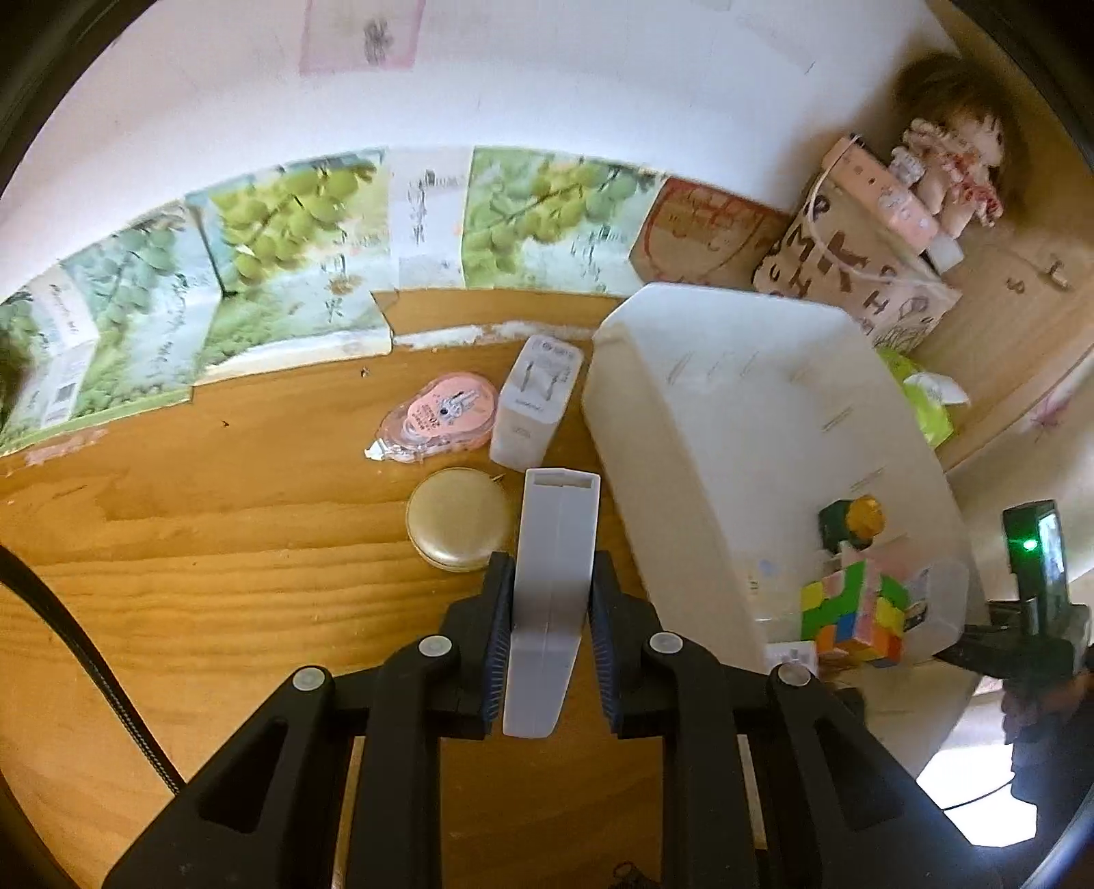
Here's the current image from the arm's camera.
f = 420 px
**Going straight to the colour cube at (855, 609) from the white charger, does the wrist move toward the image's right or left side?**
Right

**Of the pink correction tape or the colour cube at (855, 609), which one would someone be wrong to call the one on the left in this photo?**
The colour cube

